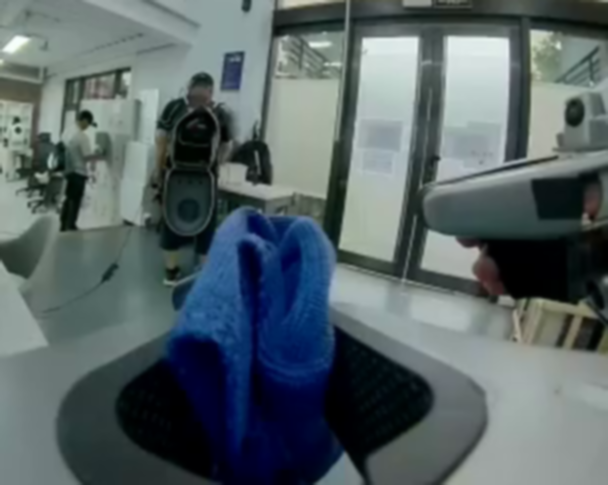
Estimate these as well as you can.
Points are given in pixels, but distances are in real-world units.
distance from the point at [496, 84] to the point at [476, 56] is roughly 32 centimetres
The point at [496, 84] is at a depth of 220 centimetres.
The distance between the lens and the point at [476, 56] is 219 centimetres.
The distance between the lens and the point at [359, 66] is 265 centimetres.
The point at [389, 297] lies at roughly 257 centimetres from the camera.
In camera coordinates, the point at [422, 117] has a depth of 253 centimetres.
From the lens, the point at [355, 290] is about 264 centimetres away.
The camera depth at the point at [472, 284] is 268 centimetres.
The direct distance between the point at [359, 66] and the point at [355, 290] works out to 217 centimetres.
